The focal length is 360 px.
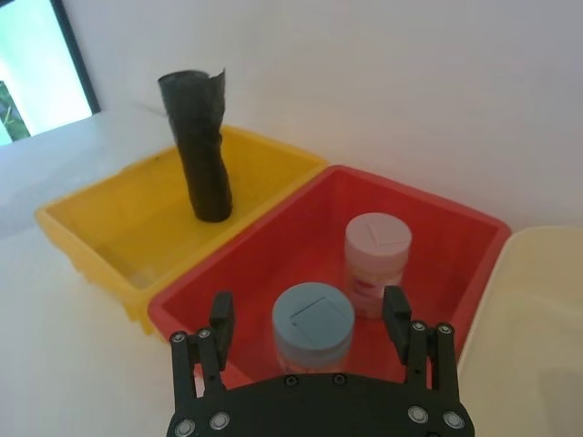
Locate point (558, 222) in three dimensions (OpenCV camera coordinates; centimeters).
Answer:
(25.7, 0.4, 34.2)

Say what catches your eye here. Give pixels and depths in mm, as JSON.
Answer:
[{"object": "garbage bag", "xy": [202, 150], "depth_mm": 356}, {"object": "pale jar", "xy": [375, 264], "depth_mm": 269}, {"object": "blue-lidded jar", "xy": [312, 324], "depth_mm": 217}]

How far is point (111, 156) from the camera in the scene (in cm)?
57.6

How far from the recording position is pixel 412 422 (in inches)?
3.85

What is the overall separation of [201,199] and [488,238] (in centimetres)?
28.4

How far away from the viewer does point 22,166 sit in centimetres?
56.0

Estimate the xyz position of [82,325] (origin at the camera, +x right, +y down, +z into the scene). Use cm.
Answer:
(-19.1, 9.7, 32.1)

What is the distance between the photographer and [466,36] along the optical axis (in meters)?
0.307

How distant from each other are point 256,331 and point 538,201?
295 mm

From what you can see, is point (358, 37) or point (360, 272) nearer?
point (360, 272)

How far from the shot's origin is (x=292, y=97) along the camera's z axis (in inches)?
17.91

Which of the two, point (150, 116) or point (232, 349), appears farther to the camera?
point (150, 116)

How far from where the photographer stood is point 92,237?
381 millimetres

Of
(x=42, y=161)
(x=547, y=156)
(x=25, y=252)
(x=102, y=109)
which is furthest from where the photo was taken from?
(x=102, y=109)

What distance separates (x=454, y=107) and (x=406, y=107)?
4.8 centimetres

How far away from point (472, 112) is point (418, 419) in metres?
0.316

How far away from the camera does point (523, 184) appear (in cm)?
34.4

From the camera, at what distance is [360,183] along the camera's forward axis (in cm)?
36.4
